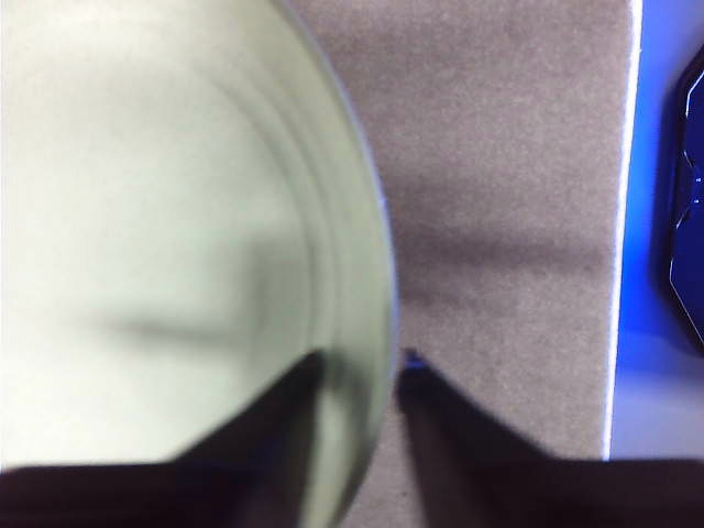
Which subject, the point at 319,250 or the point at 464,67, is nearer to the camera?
the point at 319,250

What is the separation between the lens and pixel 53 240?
0.178m

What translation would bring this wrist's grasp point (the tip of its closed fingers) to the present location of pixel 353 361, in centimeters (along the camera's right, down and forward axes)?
(-0.2, 0.1, 1.0)

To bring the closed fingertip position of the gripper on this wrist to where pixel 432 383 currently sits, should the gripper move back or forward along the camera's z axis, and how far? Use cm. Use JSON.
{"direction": "back", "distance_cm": 2.4}

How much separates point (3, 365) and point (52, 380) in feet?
0.065

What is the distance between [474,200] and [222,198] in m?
0.116

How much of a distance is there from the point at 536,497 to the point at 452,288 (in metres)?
0.189

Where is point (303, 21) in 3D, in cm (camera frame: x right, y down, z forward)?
(-2.8, -12.1, 24.9)

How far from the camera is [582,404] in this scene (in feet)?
0.728

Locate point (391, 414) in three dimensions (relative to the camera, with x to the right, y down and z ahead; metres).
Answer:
(0.016, 0.079, 0.264)

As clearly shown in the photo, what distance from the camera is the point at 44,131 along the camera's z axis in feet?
0.562

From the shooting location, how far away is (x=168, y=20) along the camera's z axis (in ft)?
0.478

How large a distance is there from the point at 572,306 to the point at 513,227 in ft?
0.139

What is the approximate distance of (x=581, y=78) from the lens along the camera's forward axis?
0.199 m

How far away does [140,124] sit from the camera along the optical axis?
0.538ft

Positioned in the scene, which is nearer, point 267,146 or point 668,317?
point 267,146

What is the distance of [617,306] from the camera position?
8.24 inches

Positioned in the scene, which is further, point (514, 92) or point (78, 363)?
point (514, 92)

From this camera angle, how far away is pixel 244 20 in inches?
5.85

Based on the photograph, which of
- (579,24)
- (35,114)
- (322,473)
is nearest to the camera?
(322,473)

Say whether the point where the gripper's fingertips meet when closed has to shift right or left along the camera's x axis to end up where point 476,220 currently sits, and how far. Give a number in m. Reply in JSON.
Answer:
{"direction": "right", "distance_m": 0.053}

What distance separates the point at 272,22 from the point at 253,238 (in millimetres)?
65

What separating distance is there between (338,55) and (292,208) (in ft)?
0.401

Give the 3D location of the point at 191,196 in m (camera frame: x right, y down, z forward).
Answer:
(-0.056, -0.023, 0.166)

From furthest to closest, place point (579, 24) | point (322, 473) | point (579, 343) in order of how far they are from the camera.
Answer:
point (579, 343) → point (579, 24) → point (322, 473)

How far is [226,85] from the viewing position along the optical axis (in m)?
0.153

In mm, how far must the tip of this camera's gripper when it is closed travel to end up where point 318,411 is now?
24
